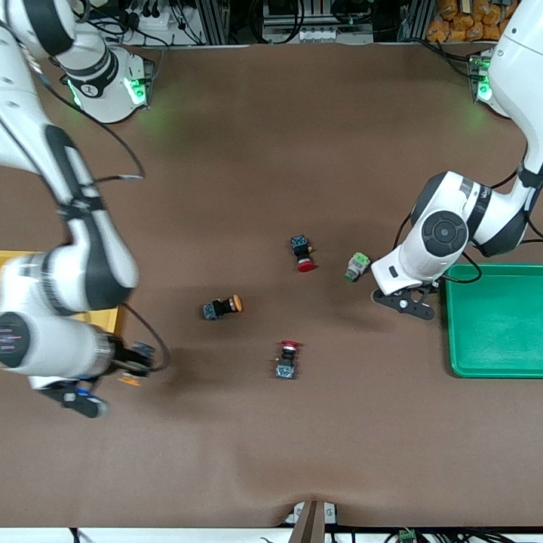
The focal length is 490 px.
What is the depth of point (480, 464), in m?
0.984
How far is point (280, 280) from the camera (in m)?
1.118
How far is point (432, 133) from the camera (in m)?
1.257
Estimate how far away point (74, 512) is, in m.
0.961
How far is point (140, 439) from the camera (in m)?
1.010
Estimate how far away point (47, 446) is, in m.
1.008
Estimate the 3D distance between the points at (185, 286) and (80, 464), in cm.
42.1
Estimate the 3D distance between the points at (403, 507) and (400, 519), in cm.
2.4
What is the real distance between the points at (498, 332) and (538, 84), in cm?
57.2
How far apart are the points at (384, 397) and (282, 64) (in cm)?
90.7
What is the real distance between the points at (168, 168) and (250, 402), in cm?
61.5
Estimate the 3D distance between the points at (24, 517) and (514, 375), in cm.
102.1
